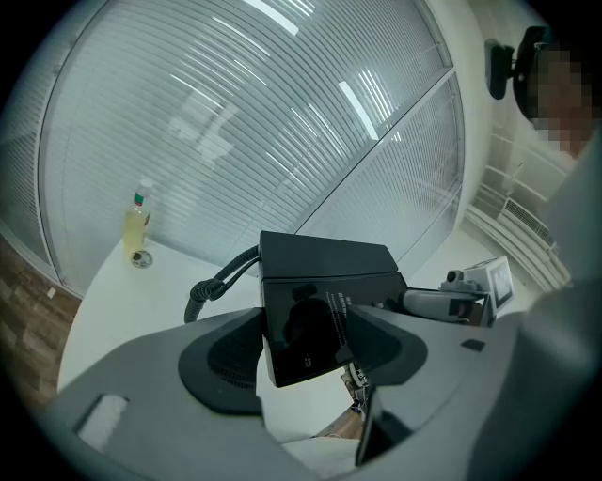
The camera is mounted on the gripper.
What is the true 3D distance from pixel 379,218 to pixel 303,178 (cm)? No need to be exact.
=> About 51cm.
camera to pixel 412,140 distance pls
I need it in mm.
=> About 487mm.
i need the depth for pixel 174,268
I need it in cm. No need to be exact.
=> About 35cm.
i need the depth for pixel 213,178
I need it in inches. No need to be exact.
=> About 14in.
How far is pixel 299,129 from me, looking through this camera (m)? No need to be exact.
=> About 0.36m.
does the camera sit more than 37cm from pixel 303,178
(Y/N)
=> Y.
